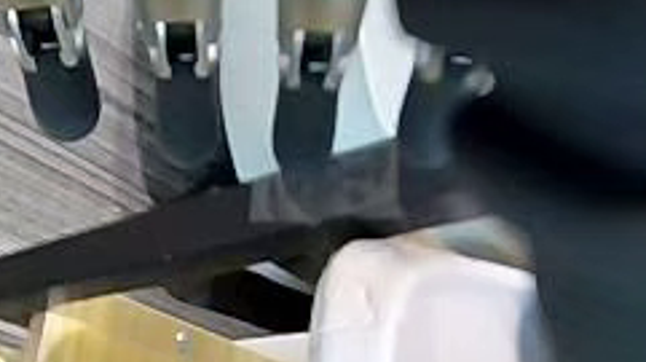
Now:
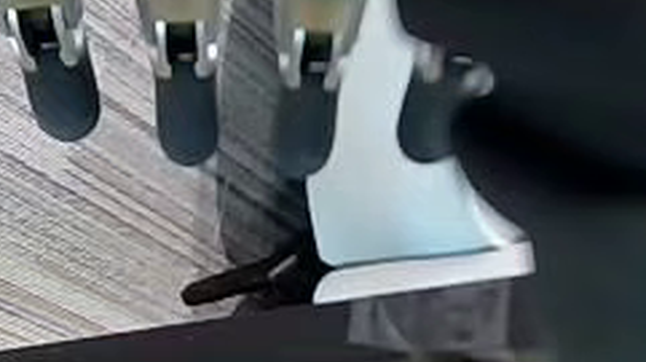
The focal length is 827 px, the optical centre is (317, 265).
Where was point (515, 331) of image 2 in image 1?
[408, 194]
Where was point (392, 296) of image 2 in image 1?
[290, 169]
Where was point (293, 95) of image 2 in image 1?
on the gripper
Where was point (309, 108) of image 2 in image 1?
on the gripper
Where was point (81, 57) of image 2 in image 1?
on the gripper
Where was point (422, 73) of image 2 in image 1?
on the gripper
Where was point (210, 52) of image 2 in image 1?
on the gripper
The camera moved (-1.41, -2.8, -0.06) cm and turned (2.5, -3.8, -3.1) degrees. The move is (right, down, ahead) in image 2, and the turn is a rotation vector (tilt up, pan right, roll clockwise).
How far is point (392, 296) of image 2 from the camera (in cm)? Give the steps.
Same point in image 1: (290, 169)
Lens distortion: small
With the camera's turn undone = (290, 169) rotated by (-2.5, 3.8, 3.1) degrees = (349, 206)
Parallax in y = 206 − 296 = -90 px
Pixels from centre = 206 − 265 = -59 px
Depth = (focal length × move down − pixels from centre × move ahead) / parallax = (827 × (-2.8) − (-59) × (-0.06)) / (-90) = (-2315.6 − 3.54) / (-90) = -2319.14 / (-90) = 25.8 cm
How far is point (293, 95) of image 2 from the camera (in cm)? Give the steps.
Same point in image 1: it moves with the camera, so can't triangulate
Depth by eye ≈ 14.7 cm
